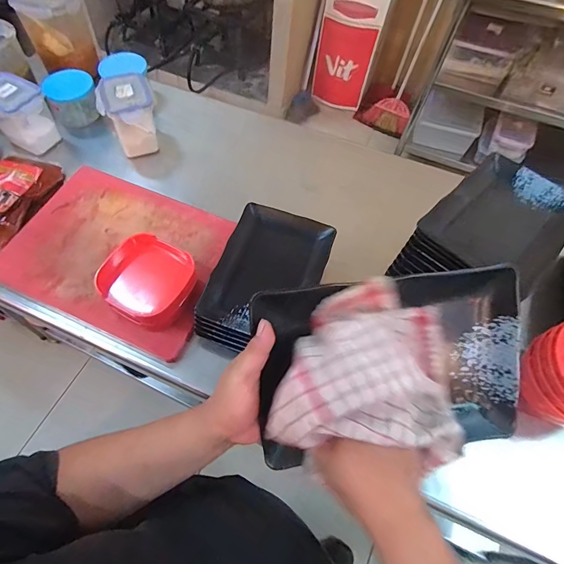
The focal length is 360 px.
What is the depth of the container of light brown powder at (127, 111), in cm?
79.7
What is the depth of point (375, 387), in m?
0.286
